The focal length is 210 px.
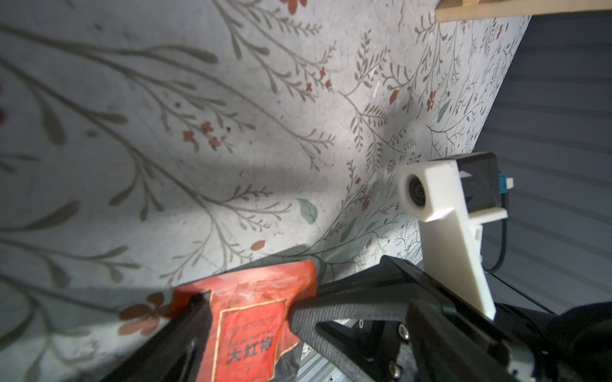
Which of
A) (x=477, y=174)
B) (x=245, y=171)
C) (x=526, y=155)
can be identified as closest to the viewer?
(x=245, y=171)

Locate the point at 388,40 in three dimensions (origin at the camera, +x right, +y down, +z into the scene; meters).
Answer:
(0.049, -0.082, 0.125)

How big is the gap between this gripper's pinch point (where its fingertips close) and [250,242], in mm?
39

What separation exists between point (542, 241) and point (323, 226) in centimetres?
57.8

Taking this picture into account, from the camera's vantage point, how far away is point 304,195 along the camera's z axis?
0.120 m

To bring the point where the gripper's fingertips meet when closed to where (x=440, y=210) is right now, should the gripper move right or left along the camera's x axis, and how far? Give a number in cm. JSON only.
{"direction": "right", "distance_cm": 7.8}

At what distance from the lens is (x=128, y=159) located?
0.060 meters

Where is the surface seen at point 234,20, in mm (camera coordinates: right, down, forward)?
(-22, -50, 67)

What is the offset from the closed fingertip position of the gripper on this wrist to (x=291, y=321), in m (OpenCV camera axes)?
(-0.009, 0.026, 0.039)

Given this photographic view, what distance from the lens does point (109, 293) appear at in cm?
6.8

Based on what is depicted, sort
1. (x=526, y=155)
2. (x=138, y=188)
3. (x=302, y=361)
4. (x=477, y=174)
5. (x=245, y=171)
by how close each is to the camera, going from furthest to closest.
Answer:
1. (x=526, y=155)
2. (x=302, y=361)
3. (x=477, y=174)
4. (x=245, y=171)
5. (x=138, y=188)

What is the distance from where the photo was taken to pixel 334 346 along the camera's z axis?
133mm

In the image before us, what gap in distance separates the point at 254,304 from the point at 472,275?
12.7 centimetres

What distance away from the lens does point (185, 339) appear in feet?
0.257

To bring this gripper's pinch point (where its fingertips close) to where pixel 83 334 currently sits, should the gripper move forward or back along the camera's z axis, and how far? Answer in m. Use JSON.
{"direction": "back", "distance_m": 0.028}

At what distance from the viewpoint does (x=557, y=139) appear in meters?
0.435

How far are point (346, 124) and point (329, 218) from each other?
59 millimetres

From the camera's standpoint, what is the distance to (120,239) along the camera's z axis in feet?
0.215

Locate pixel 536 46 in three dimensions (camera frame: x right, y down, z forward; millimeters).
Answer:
(489, -286, 453)

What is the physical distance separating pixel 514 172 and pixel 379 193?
1.600ft

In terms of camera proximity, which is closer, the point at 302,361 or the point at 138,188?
the point at 138,188

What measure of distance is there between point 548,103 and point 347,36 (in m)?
0.599

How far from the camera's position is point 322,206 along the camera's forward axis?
13.6cm

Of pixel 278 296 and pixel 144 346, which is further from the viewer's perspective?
pixel 278 296

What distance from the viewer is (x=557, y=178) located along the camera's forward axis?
434 millimetres

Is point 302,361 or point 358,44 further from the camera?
point 302,361

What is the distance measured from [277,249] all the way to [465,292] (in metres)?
0.119
